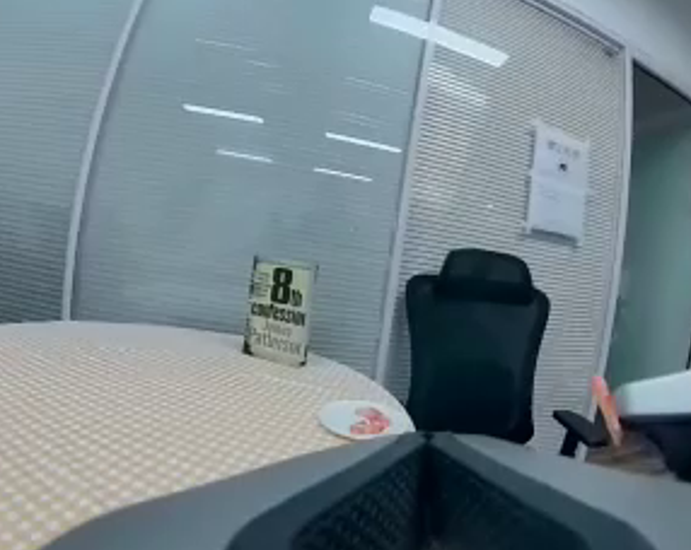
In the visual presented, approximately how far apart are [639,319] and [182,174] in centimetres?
245.7

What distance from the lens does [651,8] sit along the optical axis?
140.8 cm

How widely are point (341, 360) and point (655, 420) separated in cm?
115.5

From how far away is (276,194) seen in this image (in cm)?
122.1

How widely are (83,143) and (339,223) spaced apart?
0.932 metres

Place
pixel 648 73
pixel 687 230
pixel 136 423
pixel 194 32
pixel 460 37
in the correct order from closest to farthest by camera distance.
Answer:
pixel 136 423 < pixel 194 32 < pixel 460 37 < pixel 648 73 < pixel 687 230

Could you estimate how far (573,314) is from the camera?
142.8 cm

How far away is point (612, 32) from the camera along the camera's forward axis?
1.352 m

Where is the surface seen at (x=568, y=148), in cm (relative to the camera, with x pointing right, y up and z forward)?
(97.9, 56.9, 136.6)

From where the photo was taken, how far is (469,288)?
1.169 m

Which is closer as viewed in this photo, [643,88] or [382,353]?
[382,353]

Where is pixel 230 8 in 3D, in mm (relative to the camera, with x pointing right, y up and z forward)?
(-454, 961, 1148)

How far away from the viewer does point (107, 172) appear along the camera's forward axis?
113.0 centimetres

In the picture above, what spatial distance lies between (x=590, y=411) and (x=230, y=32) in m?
2.264

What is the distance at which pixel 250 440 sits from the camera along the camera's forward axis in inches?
20.17

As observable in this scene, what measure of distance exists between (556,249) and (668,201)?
119.0 cm

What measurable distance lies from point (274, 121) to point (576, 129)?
1.317 metres

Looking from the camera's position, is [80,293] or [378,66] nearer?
[80,293]

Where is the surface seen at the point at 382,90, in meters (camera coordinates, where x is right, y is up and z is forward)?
(0.122, 0.684, 1.248)

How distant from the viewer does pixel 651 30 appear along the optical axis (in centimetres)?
141.8

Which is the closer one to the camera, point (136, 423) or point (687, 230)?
point (136, 423)

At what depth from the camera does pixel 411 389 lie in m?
1.175

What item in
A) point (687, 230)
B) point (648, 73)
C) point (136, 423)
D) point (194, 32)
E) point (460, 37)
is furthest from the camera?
point (687, 230)
